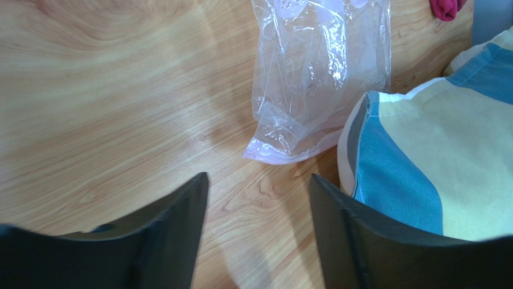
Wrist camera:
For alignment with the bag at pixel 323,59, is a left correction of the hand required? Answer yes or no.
No.
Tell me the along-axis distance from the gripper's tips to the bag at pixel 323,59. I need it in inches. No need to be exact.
Along where the gripper points, the separation between its tips and the bag at pixel 323,59 is 6 in.
